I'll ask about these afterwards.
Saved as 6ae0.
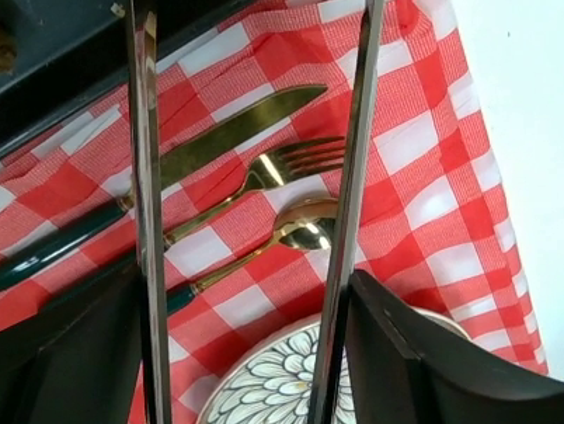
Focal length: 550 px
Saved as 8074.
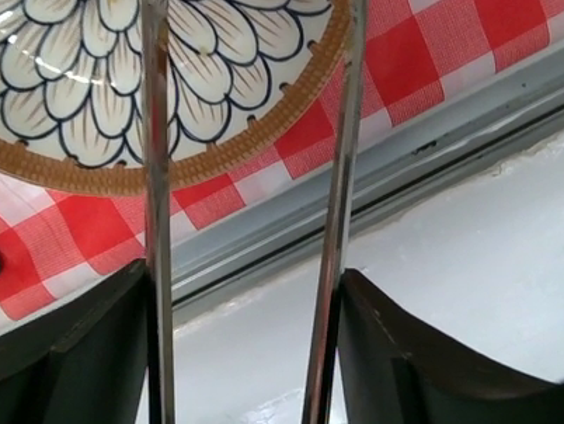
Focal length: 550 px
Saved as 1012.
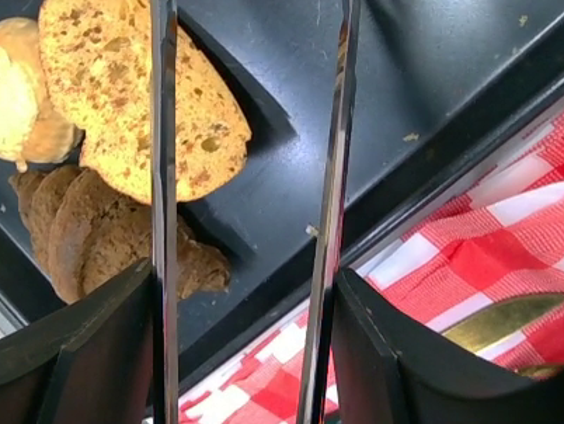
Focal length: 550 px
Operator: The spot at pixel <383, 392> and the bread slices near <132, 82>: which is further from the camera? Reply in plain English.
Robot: That's the bread slices near <132, 82>.
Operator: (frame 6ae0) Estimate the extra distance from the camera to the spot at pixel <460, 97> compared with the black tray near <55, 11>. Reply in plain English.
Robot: The spot at pixel <460, 97> is farther by 7.6 cm.
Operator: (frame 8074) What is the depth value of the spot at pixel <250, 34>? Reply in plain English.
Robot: About 24.4 cm from the camera.
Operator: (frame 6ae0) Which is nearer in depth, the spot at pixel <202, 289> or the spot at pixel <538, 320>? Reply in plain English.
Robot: The spot at pixel <202, 289> is nearer.
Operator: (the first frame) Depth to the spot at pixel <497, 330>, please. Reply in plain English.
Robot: About 42.0 cm from the camera.
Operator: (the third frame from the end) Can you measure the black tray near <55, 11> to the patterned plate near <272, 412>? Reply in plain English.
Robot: Roughly 31.3 cm in a straight line.
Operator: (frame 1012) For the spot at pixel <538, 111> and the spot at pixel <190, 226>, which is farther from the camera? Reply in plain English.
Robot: The spot at pixel <190, 226> is deeper.
